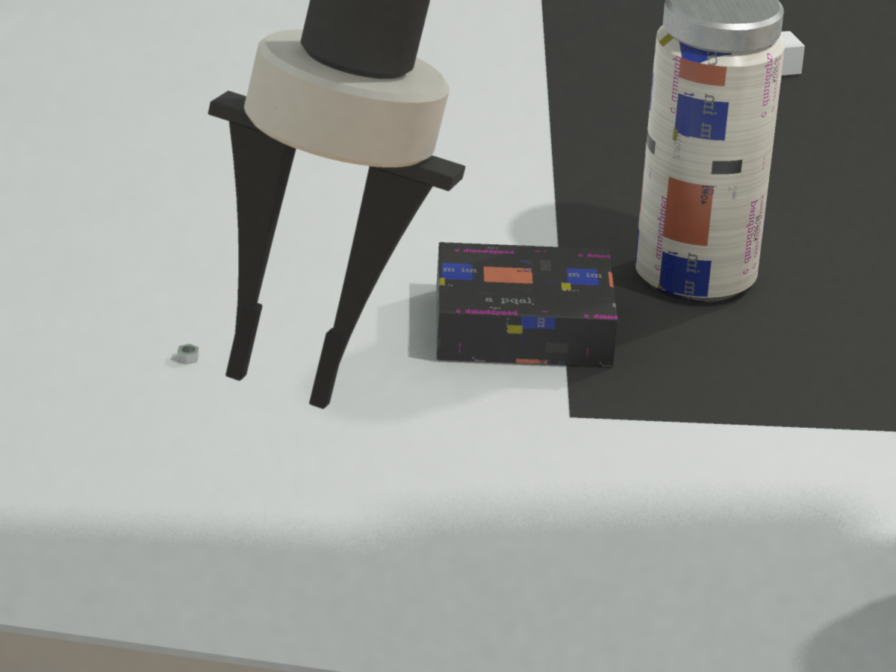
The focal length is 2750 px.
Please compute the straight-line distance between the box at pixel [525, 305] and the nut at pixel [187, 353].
Approx. 0.5 feet.
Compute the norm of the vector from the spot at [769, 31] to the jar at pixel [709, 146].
Approx. 0.2 feet.
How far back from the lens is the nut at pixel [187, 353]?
Approx. 4.3 feet.
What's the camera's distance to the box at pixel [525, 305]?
Approx. 4.3 feet.
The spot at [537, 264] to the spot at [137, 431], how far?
Approx. 0.7 feet.
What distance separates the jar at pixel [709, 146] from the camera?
Approx. 4.4 feet.
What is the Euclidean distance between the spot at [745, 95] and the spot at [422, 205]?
Approx. 0.7 feet.
